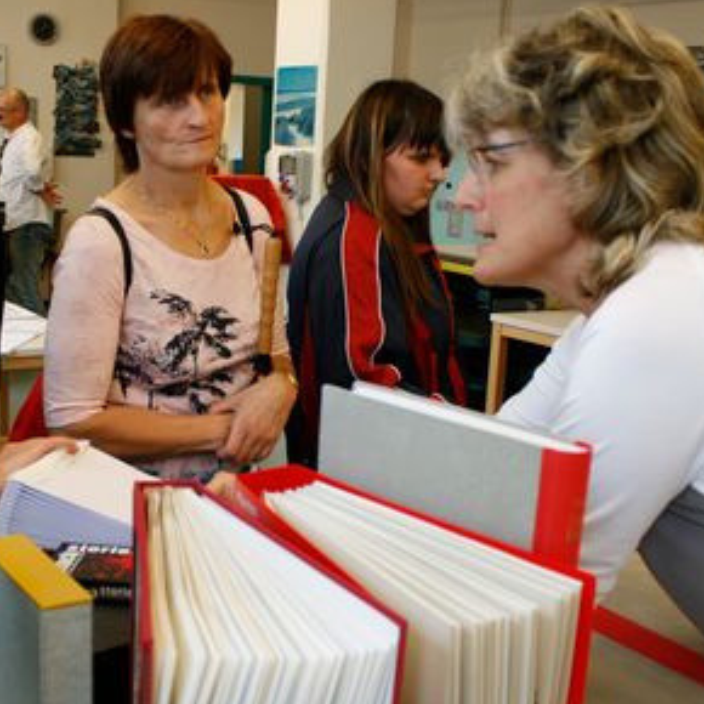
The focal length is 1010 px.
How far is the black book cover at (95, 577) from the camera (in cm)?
107.8
